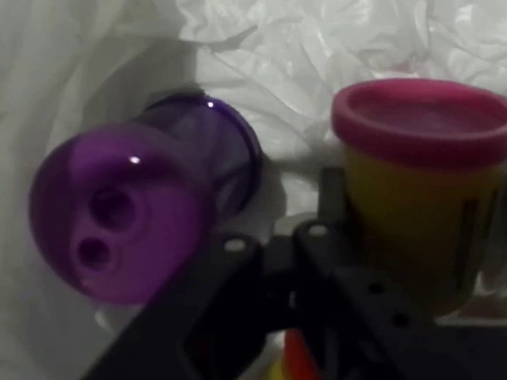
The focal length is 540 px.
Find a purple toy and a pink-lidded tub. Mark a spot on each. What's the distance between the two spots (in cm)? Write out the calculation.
Purple toy: at (151, 194), depth ≈ 12.5 cm
Pink-lidded tub: at (427, 183), depth ≈ 13.4 cm
Offset across the image ≈ 6.6 cm
Depth offset = 13.4 - 12.5 = 0.9 cm
Distance = √(offset across the image² + depth offset²) = √(6.6² + 0.9²) = 6.7 cm
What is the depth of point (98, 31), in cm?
15.9
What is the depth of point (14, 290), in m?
0.125
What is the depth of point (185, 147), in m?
0.138
